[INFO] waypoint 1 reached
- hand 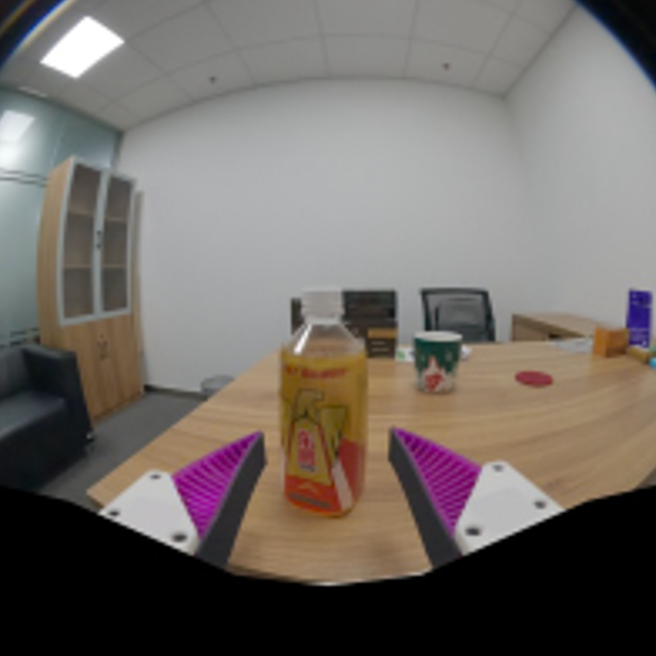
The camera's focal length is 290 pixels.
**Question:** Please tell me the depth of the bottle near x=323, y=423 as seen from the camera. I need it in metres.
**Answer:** 0.19 m from the camera.

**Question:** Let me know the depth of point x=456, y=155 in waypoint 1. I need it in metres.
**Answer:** Roughly 1.63 m.

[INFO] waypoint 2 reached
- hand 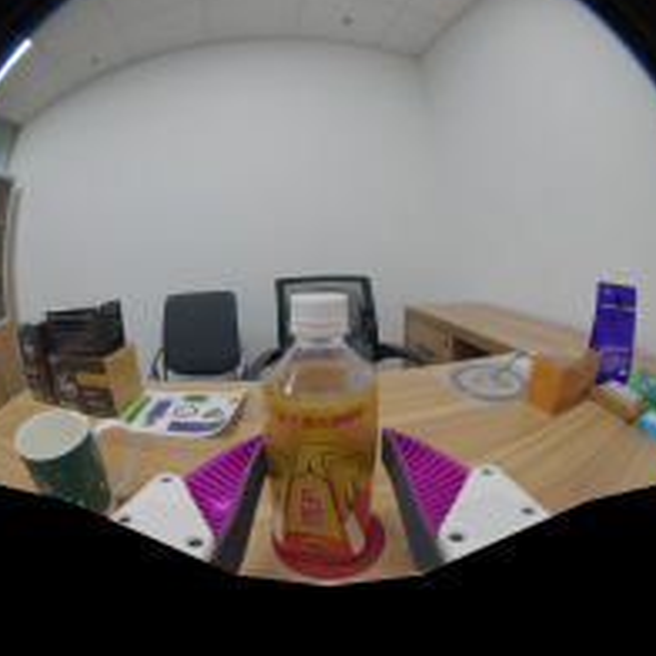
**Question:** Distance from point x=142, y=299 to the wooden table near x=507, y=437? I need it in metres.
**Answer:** My estimate is 1.63 m.

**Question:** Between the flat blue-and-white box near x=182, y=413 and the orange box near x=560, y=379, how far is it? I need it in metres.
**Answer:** About 0.53 m, straight-line.

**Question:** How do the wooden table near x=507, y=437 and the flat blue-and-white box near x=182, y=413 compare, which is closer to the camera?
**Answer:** The wooden table is in front.

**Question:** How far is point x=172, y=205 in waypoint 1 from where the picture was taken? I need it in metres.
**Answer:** 1.84 m, roughly.

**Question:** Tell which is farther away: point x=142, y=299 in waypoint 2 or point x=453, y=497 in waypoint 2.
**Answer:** Probably point x=142, y=299 in waypoint 2.

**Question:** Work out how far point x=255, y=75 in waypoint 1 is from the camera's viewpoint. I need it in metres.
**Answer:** About 1.47 m from the camera.

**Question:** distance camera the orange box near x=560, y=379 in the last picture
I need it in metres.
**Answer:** About 0.29 m from the camera.

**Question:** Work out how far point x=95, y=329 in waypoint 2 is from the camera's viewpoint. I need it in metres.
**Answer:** About 0.30 m.

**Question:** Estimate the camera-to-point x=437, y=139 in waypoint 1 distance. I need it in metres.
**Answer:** The depth is 1.63 m.

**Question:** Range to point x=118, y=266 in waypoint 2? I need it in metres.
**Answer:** Around 1.27 m.

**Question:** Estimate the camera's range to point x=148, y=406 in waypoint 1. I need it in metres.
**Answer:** Approximately 1.83 m.

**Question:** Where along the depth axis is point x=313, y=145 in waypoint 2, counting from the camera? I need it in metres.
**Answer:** Depth: 1.36 m.

